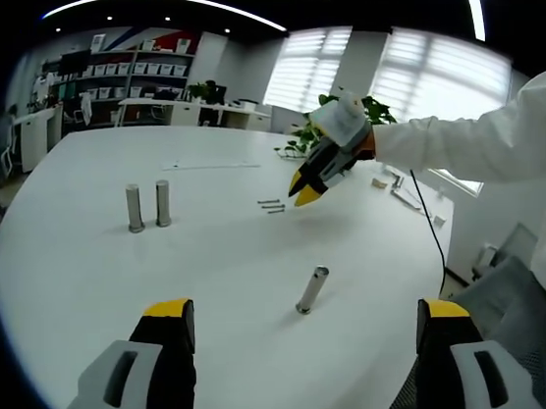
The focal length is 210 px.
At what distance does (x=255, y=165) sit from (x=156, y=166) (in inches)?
11.59

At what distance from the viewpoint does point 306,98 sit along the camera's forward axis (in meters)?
3.205

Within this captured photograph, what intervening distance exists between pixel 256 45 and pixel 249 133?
4.865m

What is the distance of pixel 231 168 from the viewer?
55.7cm

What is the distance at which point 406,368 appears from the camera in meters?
0.142

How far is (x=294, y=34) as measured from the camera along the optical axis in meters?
3.335

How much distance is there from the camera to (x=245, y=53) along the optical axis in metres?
4.595

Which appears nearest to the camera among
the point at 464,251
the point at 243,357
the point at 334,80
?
the point at 243,357

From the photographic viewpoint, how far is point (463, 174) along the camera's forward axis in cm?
23.9

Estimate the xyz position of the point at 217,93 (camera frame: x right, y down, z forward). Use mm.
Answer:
(-1044, -1958, 3251)

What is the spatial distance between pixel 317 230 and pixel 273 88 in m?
4.232

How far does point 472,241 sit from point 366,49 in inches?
113.46

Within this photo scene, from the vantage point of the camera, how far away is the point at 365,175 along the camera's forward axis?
961 mm

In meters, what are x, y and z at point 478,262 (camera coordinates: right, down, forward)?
(1.643, 0.466, 1.012)

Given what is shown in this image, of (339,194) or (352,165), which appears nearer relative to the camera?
(352,165)

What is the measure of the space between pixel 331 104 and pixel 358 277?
261 millimetres

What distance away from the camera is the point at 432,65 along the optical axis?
153.9 cm

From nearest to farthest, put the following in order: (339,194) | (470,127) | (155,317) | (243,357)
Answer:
(155,317) < (243,357) < (470,127) < (339,194)

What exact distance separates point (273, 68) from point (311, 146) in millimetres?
4071

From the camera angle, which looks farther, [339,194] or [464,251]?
[464,251]

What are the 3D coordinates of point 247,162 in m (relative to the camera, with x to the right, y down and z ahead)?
(-0.079, -0.130, 0.634)

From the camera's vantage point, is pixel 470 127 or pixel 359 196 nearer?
pixel 470 127

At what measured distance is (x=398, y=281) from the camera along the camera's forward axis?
28.4 centimetres
